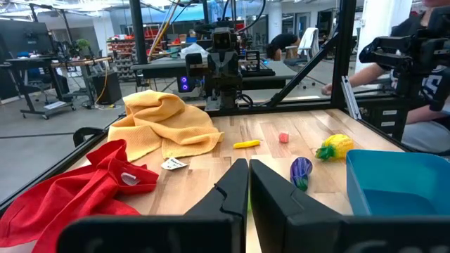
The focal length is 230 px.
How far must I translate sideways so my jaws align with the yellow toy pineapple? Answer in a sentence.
The side offset from the fingertips to the yellow toy pineapple works out to 0.211 m to the right.
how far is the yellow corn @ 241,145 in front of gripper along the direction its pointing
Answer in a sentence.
The forward distance from the fingertips along the gripper's axis to the yellow corn @ 241,145 is 0.397 m.
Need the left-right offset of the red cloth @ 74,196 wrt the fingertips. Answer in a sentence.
For the fingers to line up with the red cloth @ 74,196, the hand should shift 0.248 m to the left.
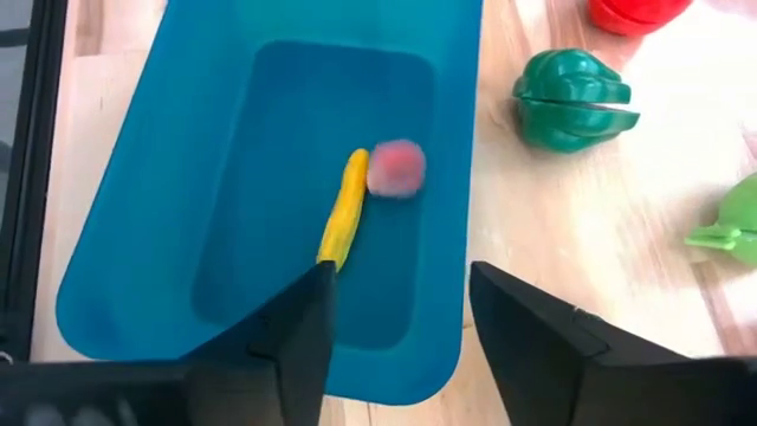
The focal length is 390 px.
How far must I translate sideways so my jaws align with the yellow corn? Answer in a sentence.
The side offset from the fingertips to the yellow corn works out to 0.028 m to the left.
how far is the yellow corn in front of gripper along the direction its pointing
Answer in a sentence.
The forward distance from the fingertips along the gripper's axis to the yellow corn is 0.072 m.
